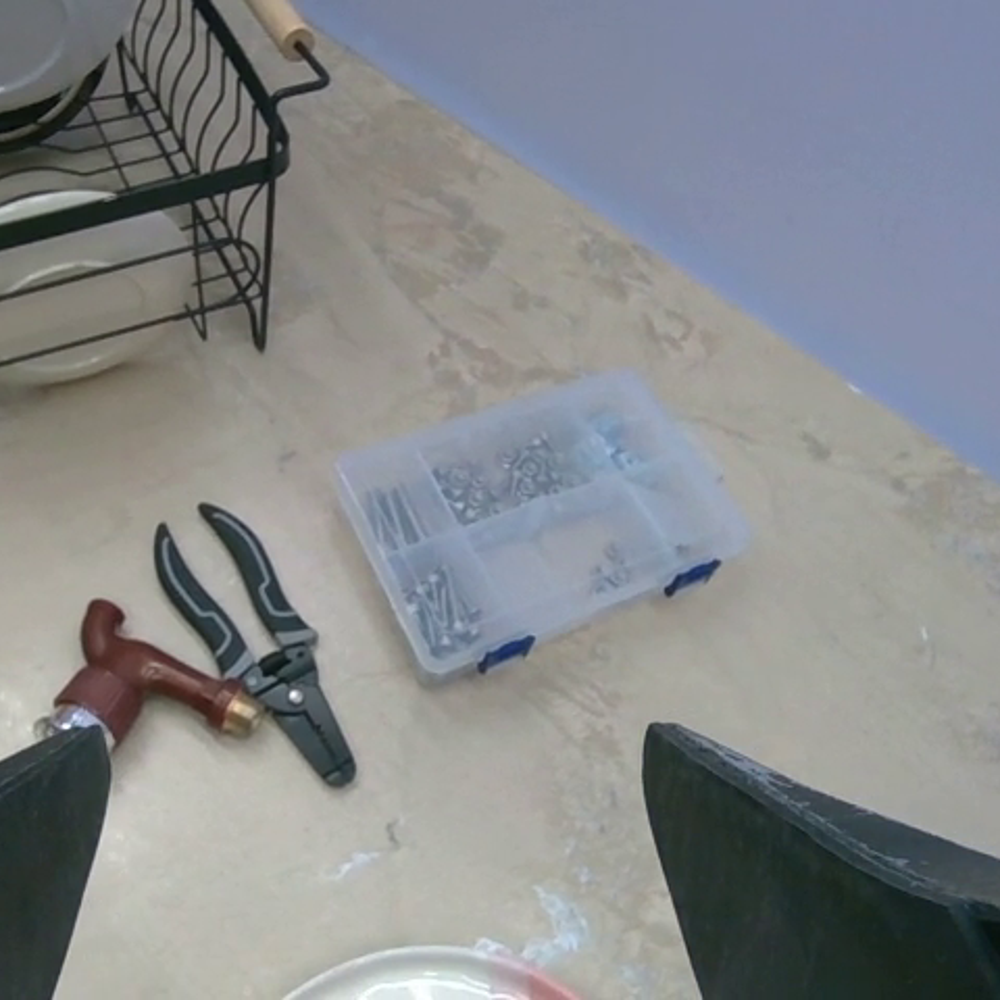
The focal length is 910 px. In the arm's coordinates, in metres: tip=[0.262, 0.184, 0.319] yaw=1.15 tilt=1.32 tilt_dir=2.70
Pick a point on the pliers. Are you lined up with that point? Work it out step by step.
Pliers: pixel (282, 682)
Spot straight below the gripper: (317, 970)
Error right in the image ≈ -0.022 m
Error up in the image ≈ 0.133 m
Image right, in the arm's axes = (cos(yaw), sin(yaw)) = (cos(1.15), sin(1.15)) = (0.408, 0.913)
Image up, in the arm's axes = (-sin(yaw), cos(yaw)) = (-0.913, 0.408)
Move = error right × image right + error up × image up = -0.022 × (0.408, 0.913) + 0.133 × (-0.913, 0.408) = (-0.130, 0.034) m
Goal = tip + move = (0.262, 0.184) + (-0.130, 0.034) = (0.132, 0.218) m
Length of the move = √((-0.130)² + 0.034²) = 0.134 m
Lined up (within 0.02 m)? 0.134 ≥ 0.02, so no
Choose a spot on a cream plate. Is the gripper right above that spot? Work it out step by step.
Cream plate: pixel (80, 311)
Spot straight below the gripper: (317, 970)
Error right in the image ≈ -0.142 m
Error up in the image ≈ 0.312 m
Image right, in the arm's axes = (cos(yaw), sin(yaw)) = (cos(1.15), sin(1.15)) = (0.408, 0.913)
Image up, in the arm's axes = (-sin(yaw), cos(yaw)) = (-0.913, 0.408)
Move = error right × image right + error up × image up = -0.142 × (0.408, 0.913) + 0.312 × (-0.913, 0.408) = (-0.343, -0.002) m
Goal = tip + move = (0.262, 0.184) + (-0.343, -0.002) = (-0.081, 0.182) m
Length of the move = √((-0.343)² + (-0.002)²) = 0.343 m
Lined up (within 0.02 m)? 0.343 ≥ 0.02, so no
